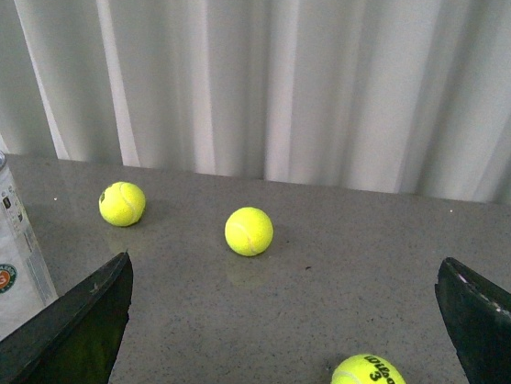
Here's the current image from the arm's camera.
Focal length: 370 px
How should I move — left/right, up/down — so the gripper aims at the tennis can (m)?
=> left 0.222 m, then down 0.167 m
In the direction the gripper is pointing, how far off is the tennis can (m)?
=> 0.152 m
